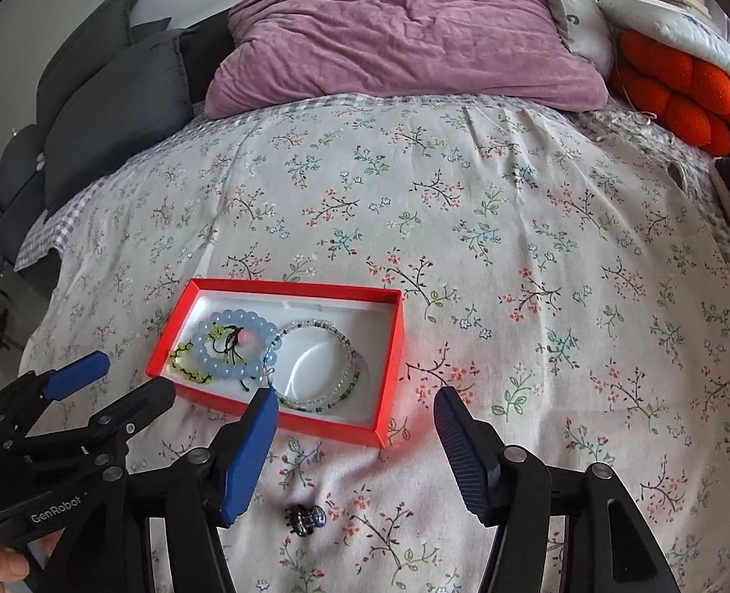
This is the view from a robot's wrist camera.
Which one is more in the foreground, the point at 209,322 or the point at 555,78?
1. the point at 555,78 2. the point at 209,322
2

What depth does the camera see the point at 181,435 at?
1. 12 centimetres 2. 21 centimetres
2

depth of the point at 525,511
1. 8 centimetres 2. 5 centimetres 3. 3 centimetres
2

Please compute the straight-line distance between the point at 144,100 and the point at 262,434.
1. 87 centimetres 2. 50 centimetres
1

